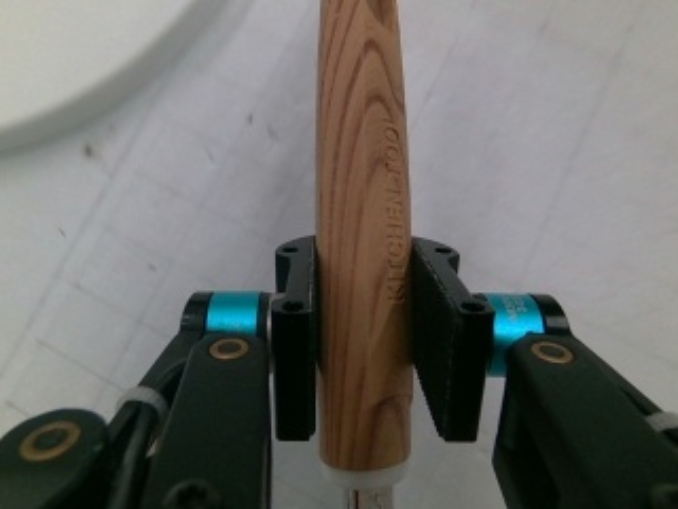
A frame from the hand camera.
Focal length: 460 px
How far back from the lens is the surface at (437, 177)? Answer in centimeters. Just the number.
14.1
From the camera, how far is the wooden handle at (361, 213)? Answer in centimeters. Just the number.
8.6
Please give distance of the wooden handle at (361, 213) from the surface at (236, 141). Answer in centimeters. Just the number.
7.2
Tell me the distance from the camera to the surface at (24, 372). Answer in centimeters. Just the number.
13.2
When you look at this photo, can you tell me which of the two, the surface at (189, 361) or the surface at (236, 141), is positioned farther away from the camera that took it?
surface at (236, 141)
